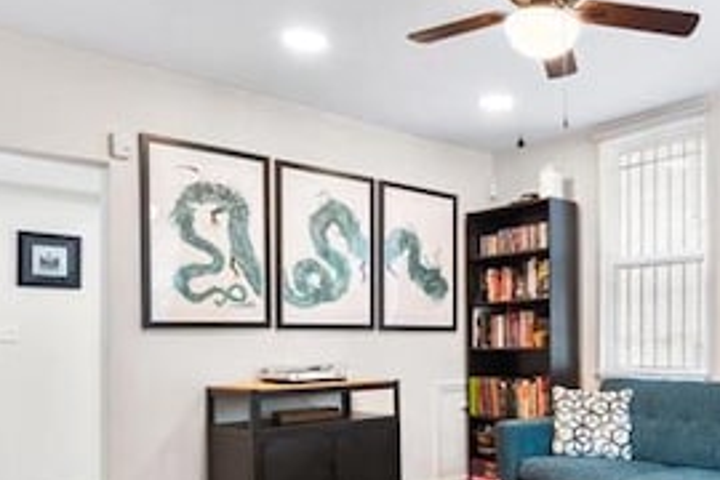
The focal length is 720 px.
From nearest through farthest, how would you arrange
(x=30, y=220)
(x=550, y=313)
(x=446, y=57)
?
(x=446, y=57), (x=550, y=313), (x=30, y=220)

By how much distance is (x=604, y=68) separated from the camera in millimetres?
3592

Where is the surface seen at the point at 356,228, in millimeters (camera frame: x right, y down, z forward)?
(15, -54, 4594)

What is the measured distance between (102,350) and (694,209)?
3237mm

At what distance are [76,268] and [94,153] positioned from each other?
1.85m

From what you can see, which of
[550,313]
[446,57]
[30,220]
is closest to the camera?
[446,57]

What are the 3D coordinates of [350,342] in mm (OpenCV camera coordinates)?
(-29, 647, 4525)

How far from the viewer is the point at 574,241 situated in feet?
14.9

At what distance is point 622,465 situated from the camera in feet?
11.1

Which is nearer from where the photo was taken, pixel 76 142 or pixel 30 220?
pixel 76 142

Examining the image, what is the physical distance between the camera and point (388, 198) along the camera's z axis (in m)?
4.75

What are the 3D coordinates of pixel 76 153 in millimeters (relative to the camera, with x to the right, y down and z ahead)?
(-1254, -365, 3859)

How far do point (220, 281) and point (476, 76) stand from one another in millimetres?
1730

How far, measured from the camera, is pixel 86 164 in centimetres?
392

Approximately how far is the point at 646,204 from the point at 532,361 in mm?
1269

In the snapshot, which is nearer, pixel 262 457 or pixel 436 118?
pixel 262 457

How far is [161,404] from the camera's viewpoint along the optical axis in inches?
153

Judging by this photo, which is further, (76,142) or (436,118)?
(436,118)

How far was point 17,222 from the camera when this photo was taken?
541cm

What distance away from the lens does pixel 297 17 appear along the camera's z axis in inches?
132

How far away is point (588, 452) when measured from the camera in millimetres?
3606

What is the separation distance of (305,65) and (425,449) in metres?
2.50

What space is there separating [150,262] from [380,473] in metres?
1.60
